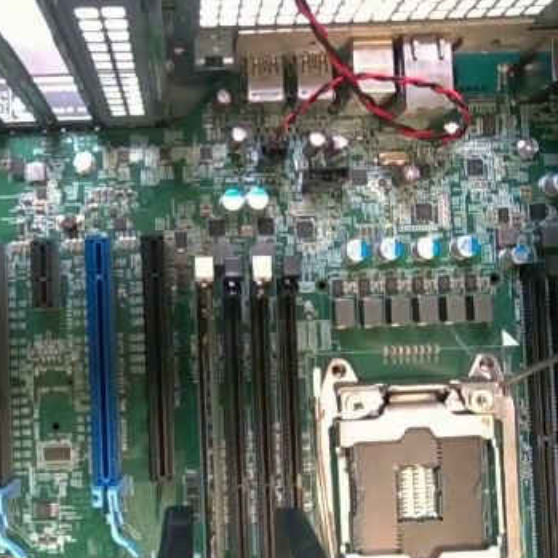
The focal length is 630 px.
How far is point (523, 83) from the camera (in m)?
0.235
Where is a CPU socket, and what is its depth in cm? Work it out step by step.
Location: (419, 482)
Endpoints: (318, 480), (516, 471)
Size in the image = sqrt((516 - 318)^2 + (480 - 471)^2) = 198 px
Real size ≈ 7.5 cm
Distance = focal length * real size / size in the image = 630 * 7.5 / 198 = 23.9 cm
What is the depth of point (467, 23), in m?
0.206
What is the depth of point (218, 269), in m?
0.236
